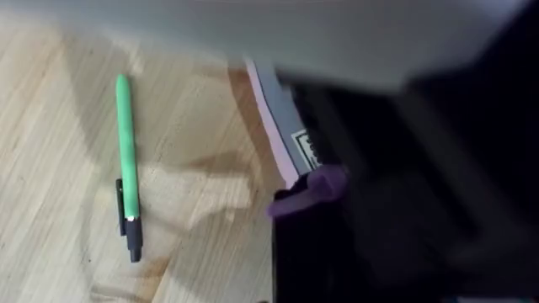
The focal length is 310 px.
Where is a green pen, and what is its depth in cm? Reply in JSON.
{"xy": [126, 164], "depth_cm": 23.7}
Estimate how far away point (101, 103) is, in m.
0.24
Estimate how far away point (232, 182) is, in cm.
25.2
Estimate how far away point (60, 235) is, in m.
0.23
